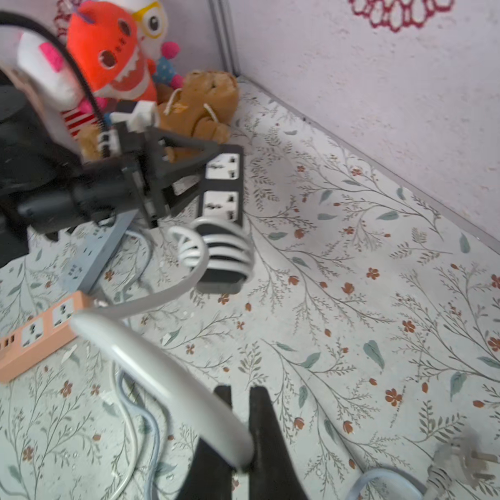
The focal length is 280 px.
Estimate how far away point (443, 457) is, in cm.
28.6
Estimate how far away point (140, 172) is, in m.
0.267
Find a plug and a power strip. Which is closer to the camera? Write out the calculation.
Plug: at (459, 462), depth ≈ 28.2 cm
Power strip: at (45, 334), depth ≈ 40.5 cm
Depths: 28.2 < 40.5
Closer to the camera: plug
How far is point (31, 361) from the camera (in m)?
0.411
